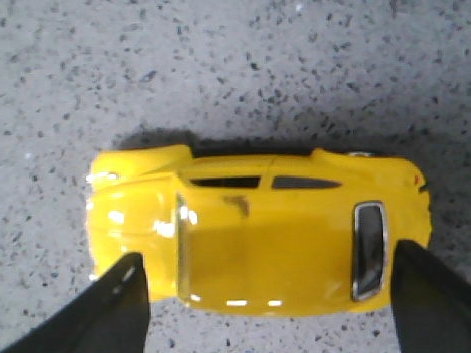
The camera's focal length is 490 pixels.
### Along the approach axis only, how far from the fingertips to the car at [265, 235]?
The remaining forward travel before the fingers are even with the car at [265, 235] is 1.2 cm.

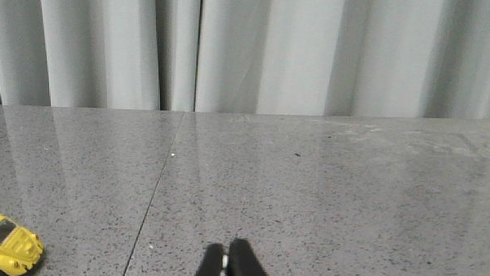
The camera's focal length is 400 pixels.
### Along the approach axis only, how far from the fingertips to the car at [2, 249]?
The remaining forward travel before the fingers are even with the car at [2, 249] is 14.5 cm.

